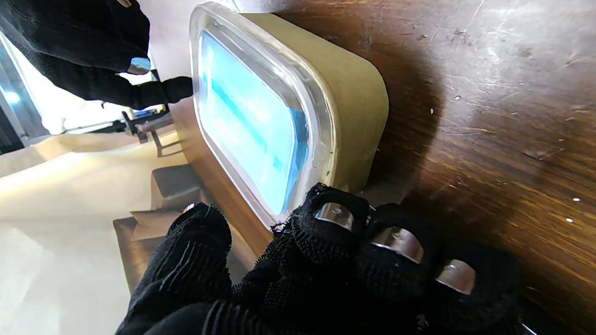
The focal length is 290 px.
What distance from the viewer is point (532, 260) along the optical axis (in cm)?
12.1

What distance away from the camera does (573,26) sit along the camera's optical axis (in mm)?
89

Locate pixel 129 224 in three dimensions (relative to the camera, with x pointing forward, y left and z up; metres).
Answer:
(0.597, 0.362, -0.122)

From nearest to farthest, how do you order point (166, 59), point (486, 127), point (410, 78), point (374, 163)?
point (486, 127) < point (410, 78) < point (374, 163) < point (166, 59)

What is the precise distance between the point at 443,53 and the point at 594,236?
0.084 m

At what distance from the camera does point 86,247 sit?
54.0 centimetres

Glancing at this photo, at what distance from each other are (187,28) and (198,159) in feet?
1.070

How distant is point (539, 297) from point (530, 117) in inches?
3.00

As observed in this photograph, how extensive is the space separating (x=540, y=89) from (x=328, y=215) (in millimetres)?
83

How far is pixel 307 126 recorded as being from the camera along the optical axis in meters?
0.140

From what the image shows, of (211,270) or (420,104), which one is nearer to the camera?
(211,270)

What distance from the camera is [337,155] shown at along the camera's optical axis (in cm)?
13.8

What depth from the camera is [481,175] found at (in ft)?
0.417

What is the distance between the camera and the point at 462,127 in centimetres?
12.7

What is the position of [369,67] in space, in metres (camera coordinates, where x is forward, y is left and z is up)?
(0.151, -0.037, 0.051)

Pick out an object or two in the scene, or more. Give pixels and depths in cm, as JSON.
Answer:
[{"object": "dark brown scratched wooden table", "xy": [522, 74], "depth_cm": 10.3}]

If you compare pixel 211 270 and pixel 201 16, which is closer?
pixel 211 270

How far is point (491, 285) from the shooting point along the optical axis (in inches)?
3.55
